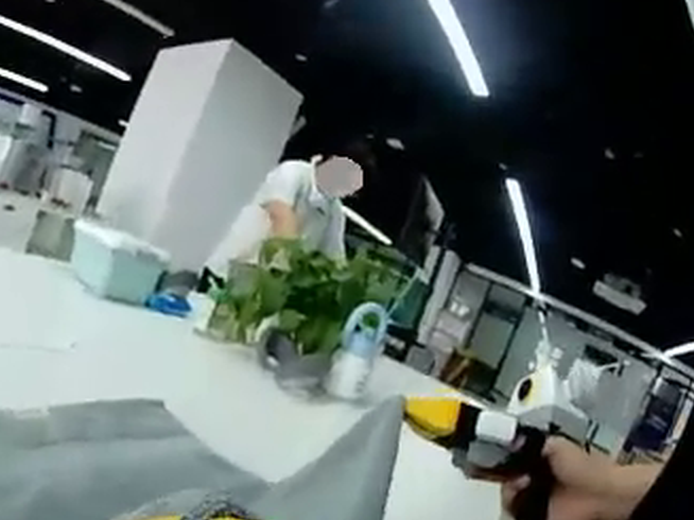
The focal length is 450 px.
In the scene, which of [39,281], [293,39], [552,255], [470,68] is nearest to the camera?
[39,281]

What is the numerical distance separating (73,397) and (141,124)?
13.165ft

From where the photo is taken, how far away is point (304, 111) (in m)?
4.670

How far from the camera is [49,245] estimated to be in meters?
2.481

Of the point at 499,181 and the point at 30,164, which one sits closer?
the point at 30,164

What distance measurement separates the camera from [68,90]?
17.020ft

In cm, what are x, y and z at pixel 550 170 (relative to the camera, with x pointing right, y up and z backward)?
(199.0, 86.3, -392.5)

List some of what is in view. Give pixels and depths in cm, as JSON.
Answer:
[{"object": "towel", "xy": [83, 482], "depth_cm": 27.4}, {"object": "potted plant", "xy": [300, 298], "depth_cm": 92.8}]

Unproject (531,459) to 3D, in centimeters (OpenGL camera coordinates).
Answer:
(16.8, -15.6, -33.4)

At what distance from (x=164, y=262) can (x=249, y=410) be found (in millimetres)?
507

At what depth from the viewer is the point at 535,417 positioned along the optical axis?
351 millimetres

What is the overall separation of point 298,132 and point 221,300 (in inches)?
161.51

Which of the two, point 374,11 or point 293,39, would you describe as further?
point 293,39

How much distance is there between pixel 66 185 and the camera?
9.925ft

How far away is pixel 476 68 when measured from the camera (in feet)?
8.437

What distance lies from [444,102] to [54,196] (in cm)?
329.0

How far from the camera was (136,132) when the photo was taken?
12.414 ft

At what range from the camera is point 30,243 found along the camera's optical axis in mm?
2347
